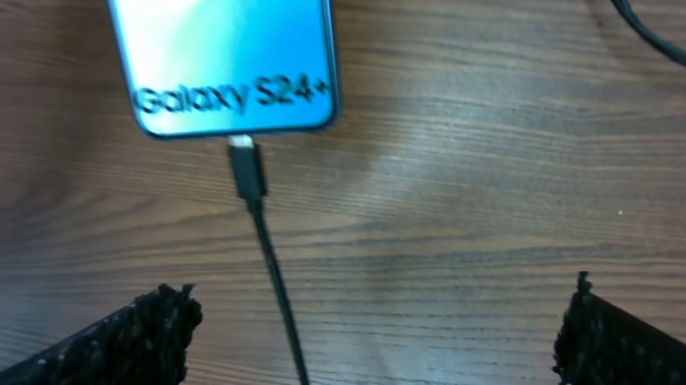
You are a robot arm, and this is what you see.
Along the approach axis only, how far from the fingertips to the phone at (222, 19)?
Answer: approx. 6.0 cm
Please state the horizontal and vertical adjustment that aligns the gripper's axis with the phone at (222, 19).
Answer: left: 5.1 cm, up: 6.3 cm
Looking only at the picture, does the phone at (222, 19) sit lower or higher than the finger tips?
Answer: higher
